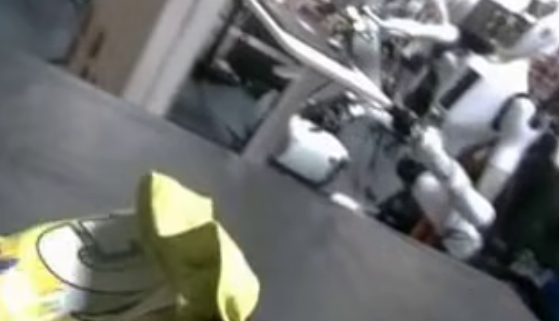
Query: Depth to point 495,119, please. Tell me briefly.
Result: Looks like 2.08 meters.
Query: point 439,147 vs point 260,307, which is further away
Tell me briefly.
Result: Point 439,147.
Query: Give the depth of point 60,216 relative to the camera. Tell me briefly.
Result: About 0.41 meters.
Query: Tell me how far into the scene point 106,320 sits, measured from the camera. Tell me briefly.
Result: Around 0.30 meters.
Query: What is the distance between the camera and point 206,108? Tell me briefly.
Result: Roughly 3.27 meters.
